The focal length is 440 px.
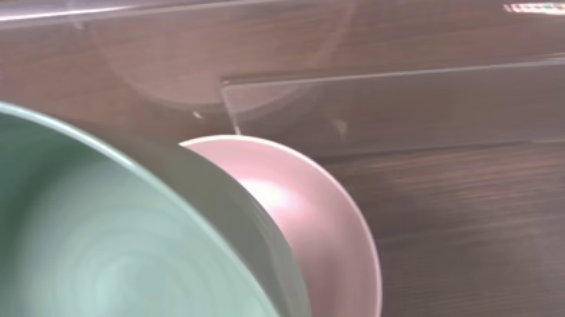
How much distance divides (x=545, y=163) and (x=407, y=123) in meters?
0.074

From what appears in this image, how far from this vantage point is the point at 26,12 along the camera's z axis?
283 millimetres

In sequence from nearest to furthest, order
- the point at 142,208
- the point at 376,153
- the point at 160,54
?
the point at 142,208 → the point at 376,153 → the point at 160,54

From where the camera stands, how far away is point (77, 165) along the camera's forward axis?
11.8cm

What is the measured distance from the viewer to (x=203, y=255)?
11.7 centimetres

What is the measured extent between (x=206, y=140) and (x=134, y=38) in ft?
0.414

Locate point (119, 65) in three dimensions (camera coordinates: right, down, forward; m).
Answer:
(-0.094, -0.054, 0.267)

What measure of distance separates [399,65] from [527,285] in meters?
0.133

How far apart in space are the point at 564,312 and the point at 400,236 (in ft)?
0.292

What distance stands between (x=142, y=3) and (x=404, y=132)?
0.171 m

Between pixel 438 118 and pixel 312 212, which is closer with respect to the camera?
pixel 312 212

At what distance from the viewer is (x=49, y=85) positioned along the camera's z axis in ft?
0.888

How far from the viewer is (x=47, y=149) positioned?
0.115 metres

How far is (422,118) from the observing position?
0.232 metres

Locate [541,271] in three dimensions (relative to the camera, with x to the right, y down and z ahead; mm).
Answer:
(131, 57, 208)

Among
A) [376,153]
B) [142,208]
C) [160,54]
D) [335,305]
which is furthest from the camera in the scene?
[160,54]

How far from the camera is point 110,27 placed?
0.893 feet

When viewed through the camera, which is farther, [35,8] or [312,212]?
[35,8]

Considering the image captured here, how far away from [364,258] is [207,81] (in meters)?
0.143

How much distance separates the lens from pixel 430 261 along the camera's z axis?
0.216m

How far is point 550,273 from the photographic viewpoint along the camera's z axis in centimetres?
20.7

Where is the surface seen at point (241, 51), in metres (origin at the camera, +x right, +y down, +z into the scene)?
(-0.023, -0.060, 0.257)

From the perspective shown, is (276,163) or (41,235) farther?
(276,163)
